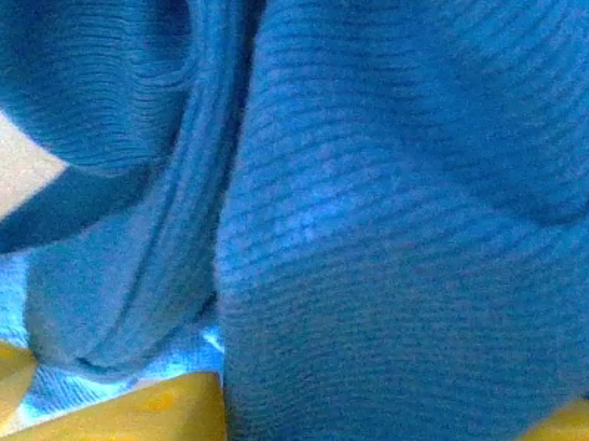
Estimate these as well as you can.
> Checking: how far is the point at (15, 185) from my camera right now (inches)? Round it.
7 in
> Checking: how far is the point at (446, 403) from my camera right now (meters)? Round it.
0.07 m
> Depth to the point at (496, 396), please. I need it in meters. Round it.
0.07 m
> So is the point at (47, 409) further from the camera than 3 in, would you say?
yep
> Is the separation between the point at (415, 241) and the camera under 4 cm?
nope
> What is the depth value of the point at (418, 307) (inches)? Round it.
3 in
